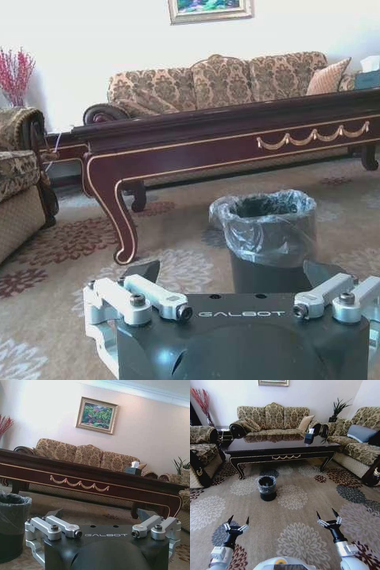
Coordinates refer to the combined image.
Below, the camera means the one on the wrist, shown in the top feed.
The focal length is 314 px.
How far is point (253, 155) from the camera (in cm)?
115.6
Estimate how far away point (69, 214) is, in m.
1.989
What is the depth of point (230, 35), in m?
3.047
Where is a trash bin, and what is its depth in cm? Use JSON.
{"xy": [265, 231], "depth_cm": 66.8}
